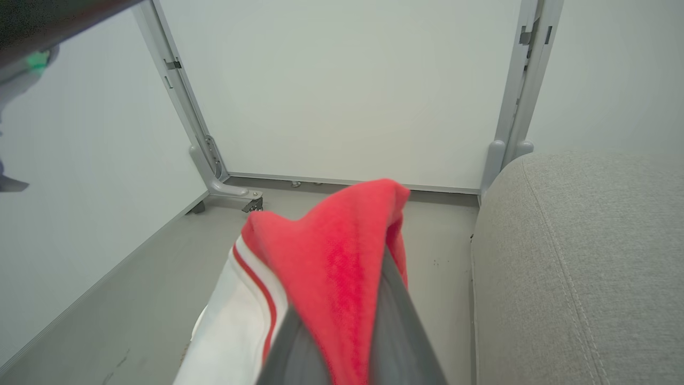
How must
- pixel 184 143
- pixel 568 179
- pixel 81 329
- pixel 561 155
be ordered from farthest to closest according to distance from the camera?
pixel 184 143
pixel 81 329
pixel 561 155
pixel 568 179

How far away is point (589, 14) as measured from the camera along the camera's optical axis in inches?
19.56

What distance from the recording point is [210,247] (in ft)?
2.71

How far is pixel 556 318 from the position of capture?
0.23m

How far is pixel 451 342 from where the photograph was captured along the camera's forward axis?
50.8 cm

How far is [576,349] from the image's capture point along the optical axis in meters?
0.20

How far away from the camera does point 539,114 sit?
626 mm

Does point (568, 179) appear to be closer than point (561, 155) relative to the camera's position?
Yes

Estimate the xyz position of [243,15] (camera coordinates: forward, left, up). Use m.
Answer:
(0.701, 0.266, 0.482)

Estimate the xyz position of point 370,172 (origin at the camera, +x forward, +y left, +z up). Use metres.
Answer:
(0.865, -0.097, 0.063)

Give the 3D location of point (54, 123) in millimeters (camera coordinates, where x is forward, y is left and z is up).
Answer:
(531, 617, 148)

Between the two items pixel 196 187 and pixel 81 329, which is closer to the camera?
pixel 81 329

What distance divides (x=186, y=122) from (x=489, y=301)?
3.053ft

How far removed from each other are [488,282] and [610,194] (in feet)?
0.59

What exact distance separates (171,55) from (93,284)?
0.70 m

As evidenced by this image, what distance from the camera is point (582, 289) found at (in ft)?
0.74

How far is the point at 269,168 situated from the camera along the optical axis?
989 millimetres

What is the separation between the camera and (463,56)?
0.61 meters

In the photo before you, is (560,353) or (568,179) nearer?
(560,353)

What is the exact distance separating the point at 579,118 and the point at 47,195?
121.7 centimetres

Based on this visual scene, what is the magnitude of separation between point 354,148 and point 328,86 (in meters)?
0.20

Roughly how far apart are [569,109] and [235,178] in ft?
3.66

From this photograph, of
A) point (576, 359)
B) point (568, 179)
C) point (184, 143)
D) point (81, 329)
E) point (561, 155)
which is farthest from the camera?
point (184, 143)
